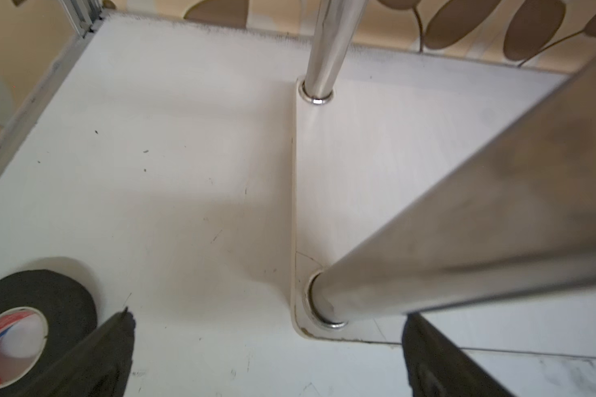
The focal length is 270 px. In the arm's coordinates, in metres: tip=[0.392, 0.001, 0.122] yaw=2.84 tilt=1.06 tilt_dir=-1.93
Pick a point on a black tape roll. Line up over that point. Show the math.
Black tape roll: at (7, 336)
Where the gripper would land: (251, 347)
Error right in the picture ≈ -0.168 m
Error up in the picture ≈ 0.006 m
Picture right, in the arm's axes = (cos(yaw), sin(yaw)) = (cos(2.84), sin(2.84)) = (-0.955, 0.297)
Picture up, in the arm's axes = (-sin(yaw), cos(yaw)) = (-0.297, -0.955)
Move = error right * picture right + error up * picture up = -0.168 * (-0.955, 0.297) + 0.006 * (-0.297, -0.955) = (0.159, -0.056) m
Target = tip + move = (0.392, 0.001) + (0.159, -0.056) = (0.551, -0.055) m
Distance to move = sqrt(0.159^2 + (-0.056)^2) = 0.169 m
Already lined up (within 0.02 m)? 0.169 >= 0.02, so no
